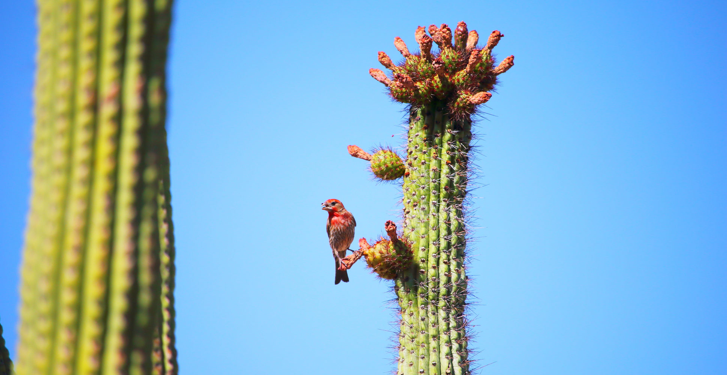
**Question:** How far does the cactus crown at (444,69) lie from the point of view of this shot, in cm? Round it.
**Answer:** about 122 cm

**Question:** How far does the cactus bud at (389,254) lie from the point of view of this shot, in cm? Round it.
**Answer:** about 119 cm

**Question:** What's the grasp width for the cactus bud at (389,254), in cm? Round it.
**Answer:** about 8 cm

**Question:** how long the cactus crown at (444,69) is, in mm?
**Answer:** about 230 mm

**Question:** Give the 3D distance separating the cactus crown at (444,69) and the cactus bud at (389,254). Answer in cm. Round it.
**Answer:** about 31 cm

